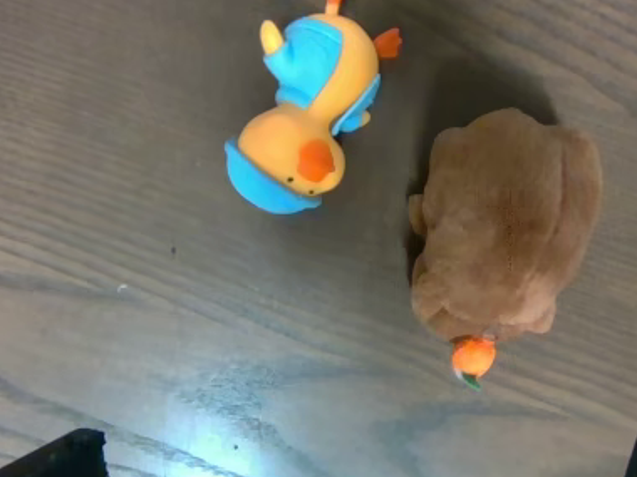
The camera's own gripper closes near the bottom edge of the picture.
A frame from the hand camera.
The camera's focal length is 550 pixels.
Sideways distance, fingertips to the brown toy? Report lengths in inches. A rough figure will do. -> right: 2in
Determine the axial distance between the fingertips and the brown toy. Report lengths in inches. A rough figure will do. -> about 6in
